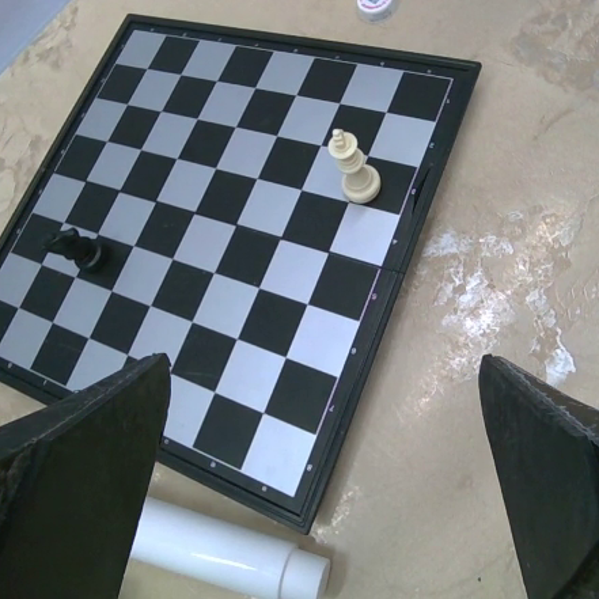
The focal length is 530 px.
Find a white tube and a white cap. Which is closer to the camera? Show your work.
White tube: pixel (178, 539), depth: about 29.3 cm
White cap: pixel (378, 2), depth: about 41.0 cm
Compare the depths: 29.3 < 41.0
Closer to the camera: white tube
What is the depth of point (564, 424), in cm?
9.2
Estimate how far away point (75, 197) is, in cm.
40.5
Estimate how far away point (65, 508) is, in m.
0.09
